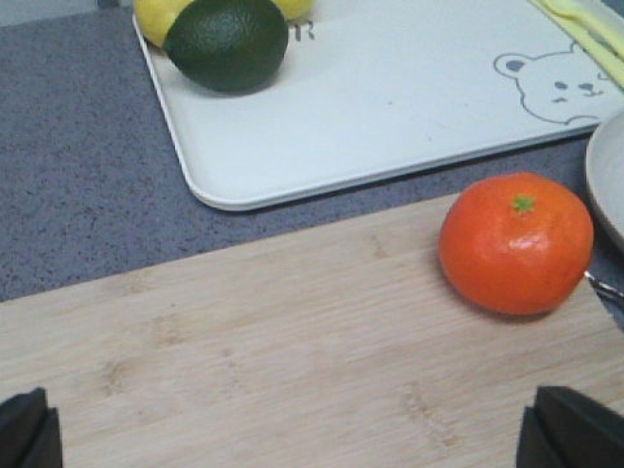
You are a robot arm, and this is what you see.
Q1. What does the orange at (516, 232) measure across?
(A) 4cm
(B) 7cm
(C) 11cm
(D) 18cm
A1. (B) 7cm

